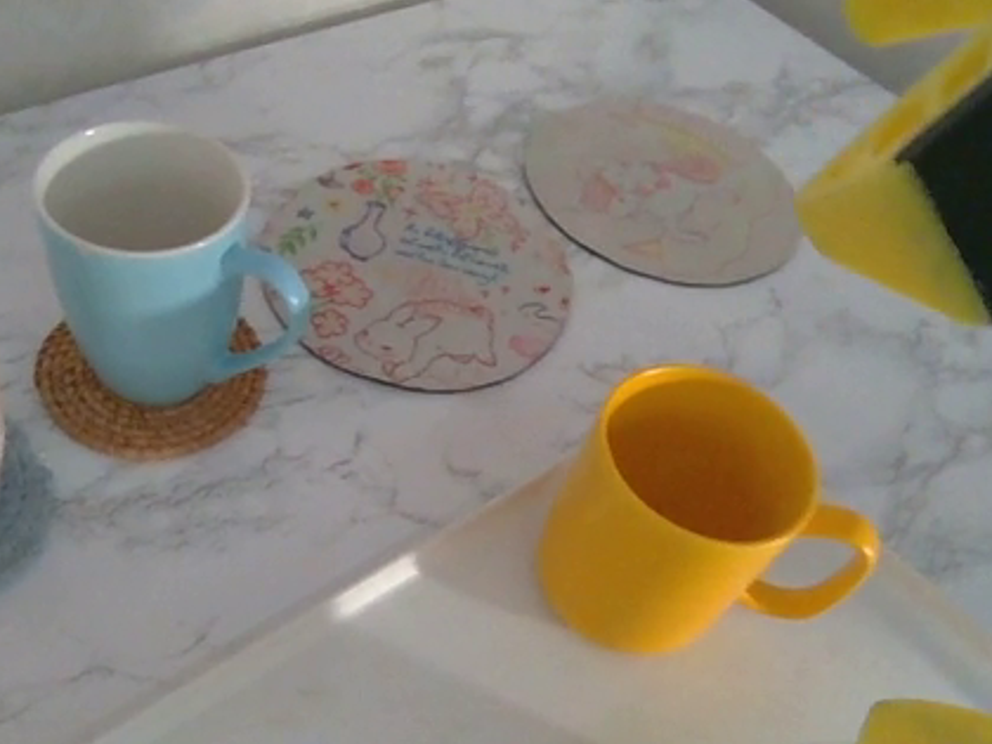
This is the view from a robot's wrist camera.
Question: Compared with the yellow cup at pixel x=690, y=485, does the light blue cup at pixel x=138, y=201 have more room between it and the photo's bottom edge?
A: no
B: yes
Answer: B

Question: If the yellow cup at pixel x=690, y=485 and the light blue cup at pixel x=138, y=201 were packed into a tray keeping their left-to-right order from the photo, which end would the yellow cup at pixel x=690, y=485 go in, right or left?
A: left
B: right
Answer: B

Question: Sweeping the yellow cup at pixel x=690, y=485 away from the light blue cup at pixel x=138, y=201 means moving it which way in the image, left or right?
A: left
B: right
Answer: B

